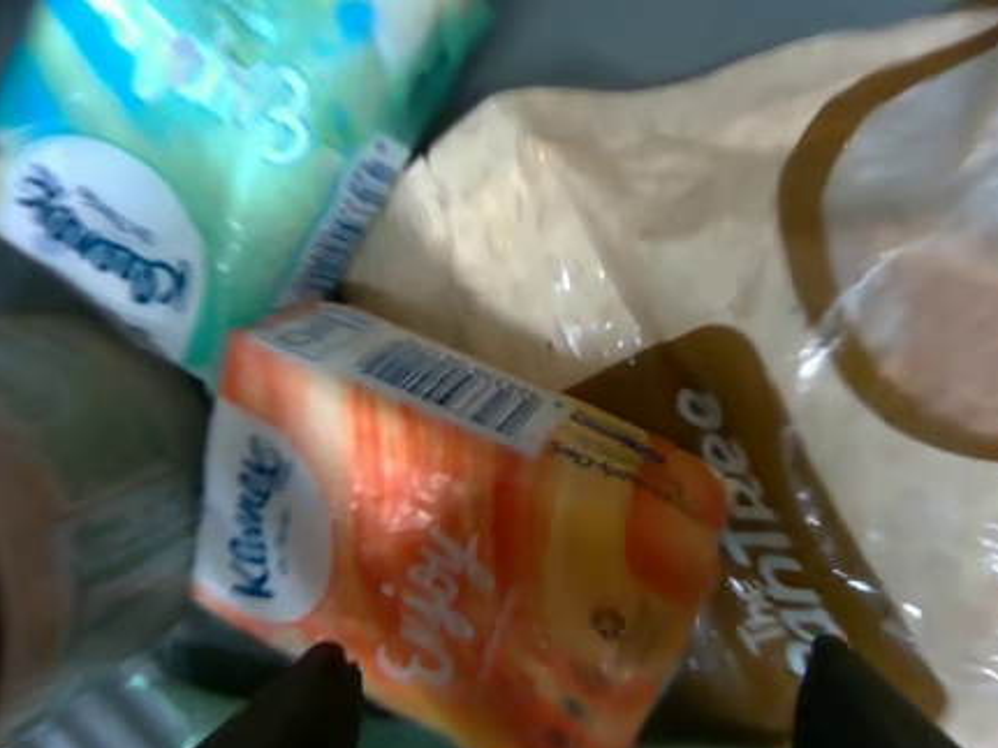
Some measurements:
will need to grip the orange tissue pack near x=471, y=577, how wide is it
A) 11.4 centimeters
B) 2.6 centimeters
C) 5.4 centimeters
C
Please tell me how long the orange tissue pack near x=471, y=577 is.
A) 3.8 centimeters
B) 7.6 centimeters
B
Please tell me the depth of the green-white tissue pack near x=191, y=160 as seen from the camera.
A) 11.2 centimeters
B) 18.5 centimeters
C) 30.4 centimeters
A
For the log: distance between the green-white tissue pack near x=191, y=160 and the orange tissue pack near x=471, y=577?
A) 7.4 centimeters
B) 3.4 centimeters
A
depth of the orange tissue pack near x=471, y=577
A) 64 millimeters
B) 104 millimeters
B
